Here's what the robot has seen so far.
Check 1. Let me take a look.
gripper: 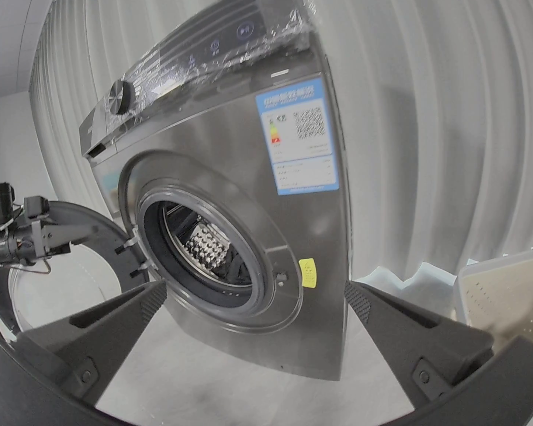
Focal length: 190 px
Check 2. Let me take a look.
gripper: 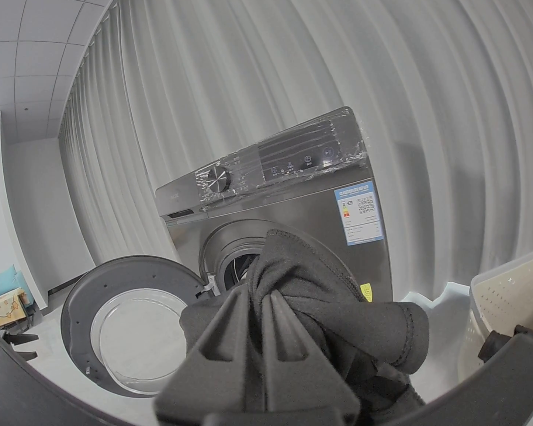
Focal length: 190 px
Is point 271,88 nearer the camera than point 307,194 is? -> no
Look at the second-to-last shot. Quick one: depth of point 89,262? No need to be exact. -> Roughly 13 inches from the viewpoint.
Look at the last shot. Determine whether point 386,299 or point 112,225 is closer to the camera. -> Going with point 386,299.
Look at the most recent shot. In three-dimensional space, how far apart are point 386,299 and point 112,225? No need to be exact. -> ~96 inches
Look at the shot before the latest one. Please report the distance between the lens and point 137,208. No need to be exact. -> That's 15 inches.
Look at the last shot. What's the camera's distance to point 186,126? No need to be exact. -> It's 37 inches away.
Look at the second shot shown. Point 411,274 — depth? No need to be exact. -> Estimated at 31 inches.
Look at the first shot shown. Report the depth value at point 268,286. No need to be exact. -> The camera is 13 inches from point 268,286.
